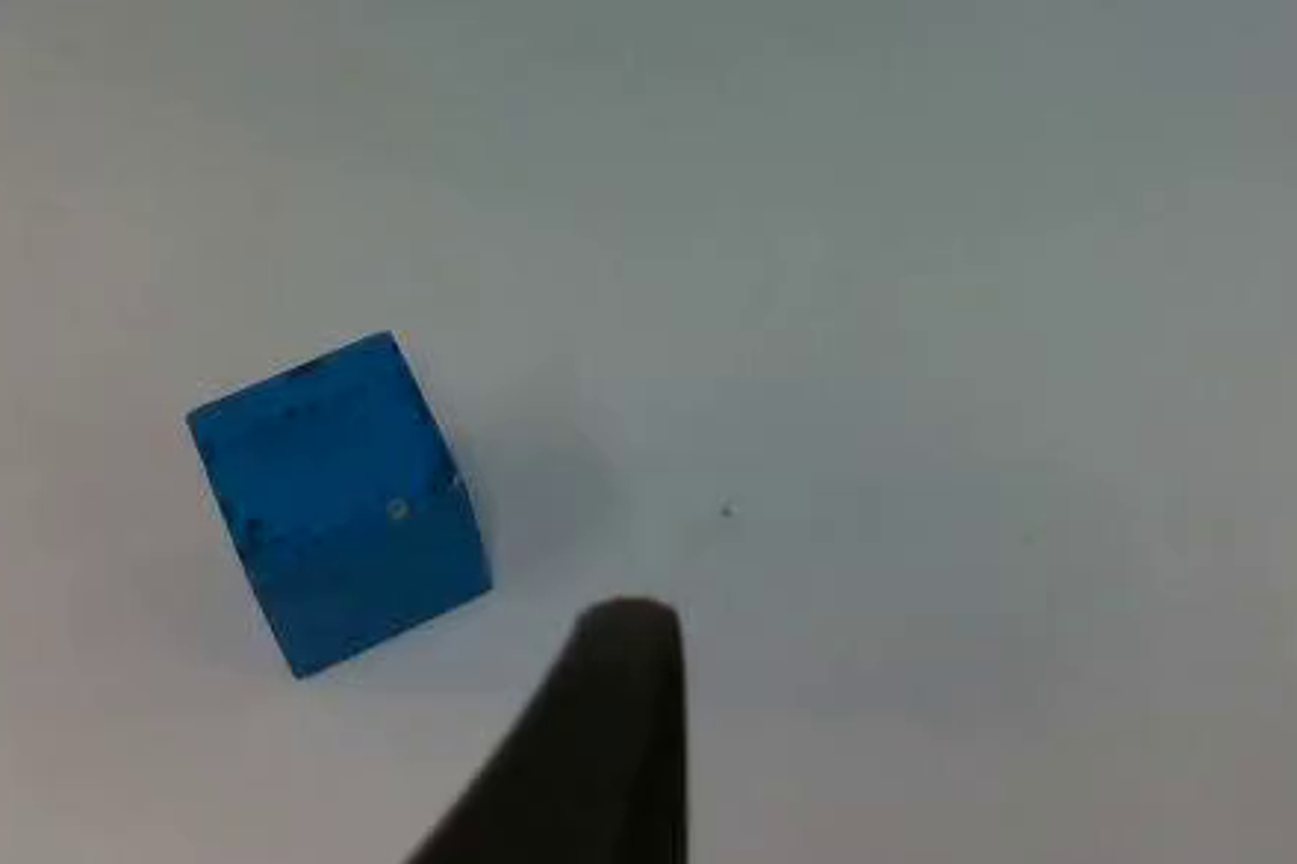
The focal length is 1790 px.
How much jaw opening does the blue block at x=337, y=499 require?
That'd be about 5.0 cm.

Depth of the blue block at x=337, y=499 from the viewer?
Around 39.8 cm.

